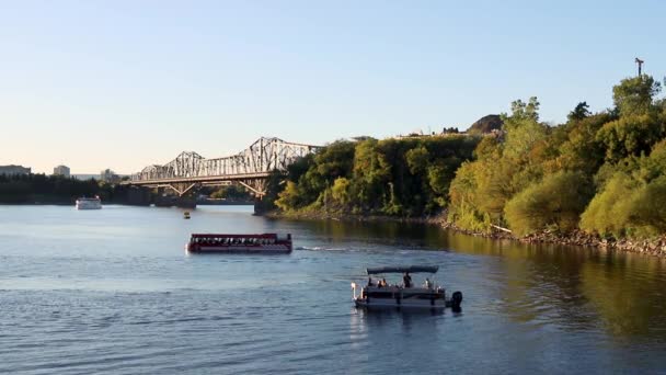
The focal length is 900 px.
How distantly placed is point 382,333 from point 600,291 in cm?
1737

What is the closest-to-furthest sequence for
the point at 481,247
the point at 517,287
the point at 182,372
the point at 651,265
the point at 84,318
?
the point at 182,372
the point at 84,318
the point at 517,287
the point at 651,265
the point at 481,247

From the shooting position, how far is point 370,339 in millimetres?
36312

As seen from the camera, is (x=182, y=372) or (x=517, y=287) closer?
(x=182, y=372)

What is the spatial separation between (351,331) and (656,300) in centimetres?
1778

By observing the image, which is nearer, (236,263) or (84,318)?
(84,318)

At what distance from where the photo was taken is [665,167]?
74.8m

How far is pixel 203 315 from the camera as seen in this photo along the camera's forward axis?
40781 mm

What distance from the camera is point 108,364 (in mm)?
31297

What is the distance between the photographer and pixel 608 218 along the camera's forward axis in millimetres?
73625

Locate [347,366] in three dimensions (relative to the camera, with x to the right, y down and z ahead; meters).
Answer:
(0.52, 6.31, 31.56)

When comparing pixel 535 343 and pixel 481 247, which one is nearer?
pixel 535 343

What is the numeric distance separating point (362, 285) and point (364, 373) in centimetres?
2051

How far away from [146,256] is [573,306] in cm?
3725

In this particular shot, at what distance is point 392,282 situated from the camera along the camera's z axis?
53500 millimetres

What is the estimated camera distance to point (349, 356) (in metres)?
33.1

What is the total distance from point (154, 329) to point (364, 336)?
28.7ft

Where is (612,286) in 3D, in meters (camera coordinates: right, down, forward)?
(15.93, 5.64, 50.97)

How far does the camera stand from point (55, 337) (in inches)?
1400

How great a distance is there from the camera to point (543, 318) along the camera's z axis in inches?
1614

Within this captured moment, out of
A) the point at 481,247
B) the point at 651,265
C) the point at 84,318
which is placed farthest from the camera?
the point at 481,247

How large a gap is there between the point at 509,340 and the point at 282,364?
10.0 m

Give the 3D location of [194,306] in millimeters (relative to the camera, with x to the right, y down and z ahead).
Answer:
(-6699, 5746, 43281)
